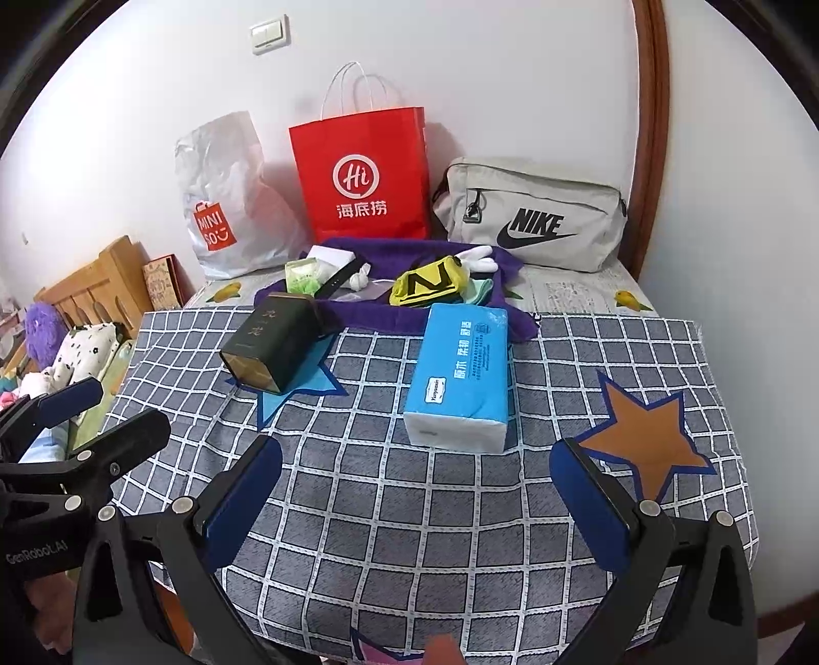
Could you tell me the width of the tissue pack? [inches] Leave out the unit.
3.4
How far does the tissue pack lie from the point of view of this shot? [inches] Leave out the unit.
10.7
